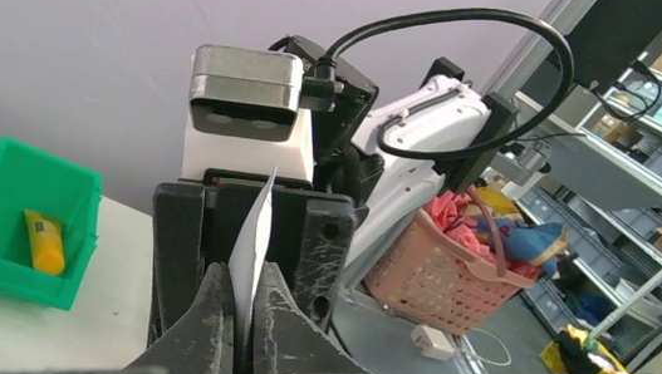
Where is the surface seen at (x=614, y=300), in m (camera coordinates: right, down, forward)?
(1.958, 0.802, 4.050)

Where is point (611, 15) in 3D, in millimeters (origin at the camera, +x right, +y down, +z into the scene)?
(433, -268, 926)

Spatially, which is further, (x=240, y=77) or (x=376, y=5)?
(x=376, y=5)

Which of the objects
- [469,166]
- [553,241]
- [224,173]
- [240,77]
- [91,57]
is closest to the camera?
[240,77]

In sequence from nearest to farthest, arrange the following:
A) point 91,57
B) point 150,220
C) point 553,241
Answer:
point 91,57 → point 150,220 → point 553,241

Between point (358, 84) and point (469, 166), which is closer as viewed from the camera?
point (358, 84)

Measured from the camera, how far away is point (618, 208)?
1.14 m

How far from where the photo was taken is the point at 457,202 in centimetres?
97.9

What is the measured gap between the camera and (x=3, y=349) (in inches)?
17.15

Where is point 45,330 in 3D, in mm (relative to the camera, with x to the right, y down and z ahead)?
(-275, 139, 481)

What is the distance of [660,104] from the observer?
14.816 ft

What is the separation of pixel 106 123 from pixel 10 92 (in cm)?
13.2

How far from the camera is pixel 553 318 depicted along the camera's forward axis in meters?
4.17

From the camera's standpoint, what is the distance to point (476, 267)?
0.93 m

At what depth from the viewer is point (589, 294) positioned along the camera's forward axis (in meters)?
4.24

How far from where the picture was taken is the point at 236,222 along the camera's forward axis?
0.753 feet

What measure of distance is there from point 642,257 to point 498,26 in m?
3.91

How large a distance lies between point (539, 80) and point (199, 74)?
85.4cm

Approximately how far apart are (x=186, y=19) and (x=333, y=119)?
477 millimetres

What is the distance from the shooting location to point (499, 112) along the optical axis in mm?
533

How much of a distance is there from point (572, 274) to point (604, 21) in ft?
12.72

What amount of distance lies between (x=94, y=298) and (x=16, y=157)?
18.0cm
